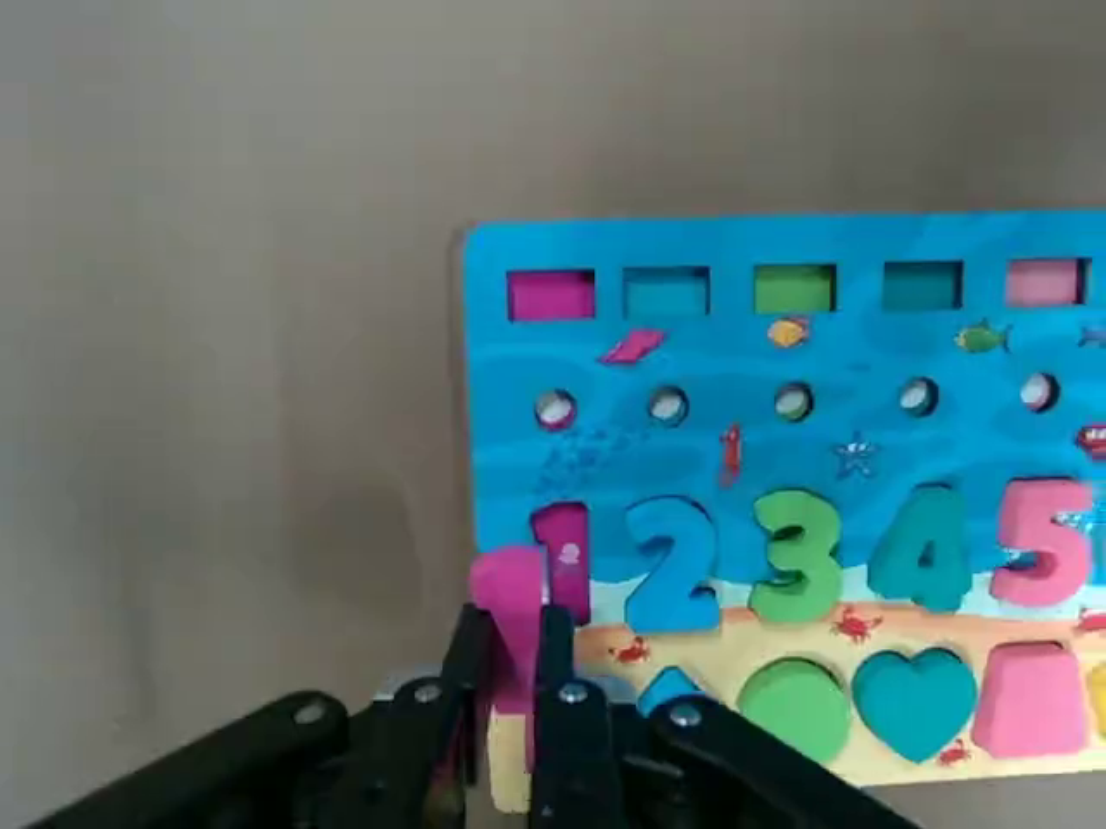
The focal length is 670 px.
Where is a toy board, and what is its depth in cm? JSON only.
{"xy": [792, 449], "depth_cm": 21.2}
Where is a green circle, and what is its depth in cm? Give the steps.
Position in the image: (792, 698)
Endpoints: (753, 673), (847, 732)
Size in the image = √((847 - 753)² + (732 - 673)²) = 111 px
Actual size ≈ 3.6 cm
Distance = focal length · actual size / size in the image = 670 · 3.6 / 111 = 21.7 cm
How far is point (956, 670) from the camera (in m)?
0.218
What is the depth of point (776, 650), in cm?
21.9
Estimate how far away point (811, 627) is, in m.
0.219
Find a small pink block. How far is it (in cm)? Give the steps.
Position in the image: (1039, 284)
Endpoints: (1043, 259), (1043, 306)
Size in the image = 306 - 259 = 47 px
Actual size ≈ 1.5 cm
Distance = focal length · actual size / size in the image = 670 · 1.5 / 47 = 21.4 cm
